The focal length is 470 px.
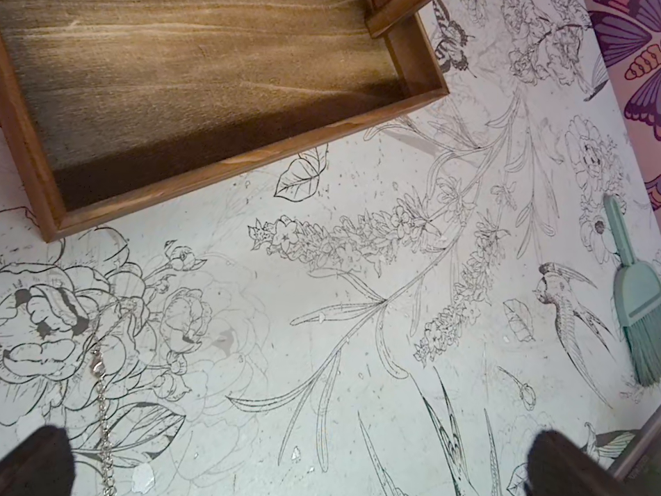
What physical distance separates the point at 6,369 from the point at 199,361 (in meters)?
0.090

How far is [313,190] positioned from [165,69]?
12.0 cm

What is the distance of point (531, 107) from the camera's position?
1.718 ft

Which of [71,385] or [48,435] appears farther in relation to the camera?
[71,385]

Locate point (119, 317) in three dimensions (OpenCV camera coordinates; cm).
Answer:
(-10.8, 3.2, 23.6)

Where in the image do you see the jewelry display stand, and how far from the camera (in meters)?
(190, 71), 0.273 meters

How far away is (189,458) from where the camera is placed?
250 millimetres

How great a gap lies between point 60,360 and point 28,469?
15.4 cm

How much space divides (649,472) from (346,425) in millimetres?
375

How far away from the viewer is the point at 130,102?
0.249 metres

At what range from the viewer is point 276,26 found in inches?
12.57

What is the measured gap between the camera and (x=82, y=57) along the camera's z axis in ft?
0.775

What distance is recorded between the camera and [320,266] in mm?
317

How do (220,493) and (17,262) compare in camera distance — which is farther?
(220,493)

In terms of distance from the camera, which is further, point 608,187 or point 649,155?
point 649,155

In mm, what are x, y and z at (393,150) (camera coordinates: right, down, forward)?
(49, -75, 377)

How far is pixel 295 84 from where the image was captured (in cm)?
32.1

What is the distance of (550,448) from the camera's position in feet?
0.309
